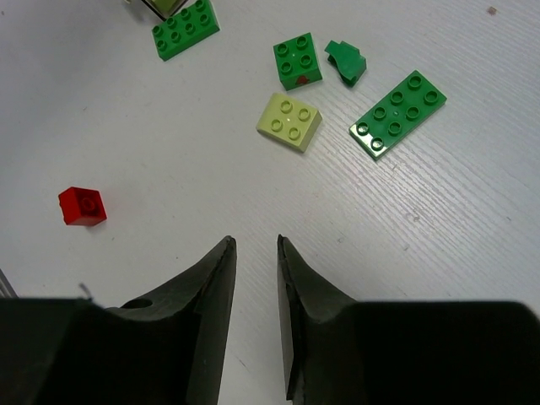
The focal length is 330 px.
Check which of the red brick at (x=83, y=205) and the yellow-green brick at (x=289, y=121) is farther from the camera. The red brick, by depth.
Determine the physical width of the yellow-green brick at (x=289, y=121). About 1.7 inches across.
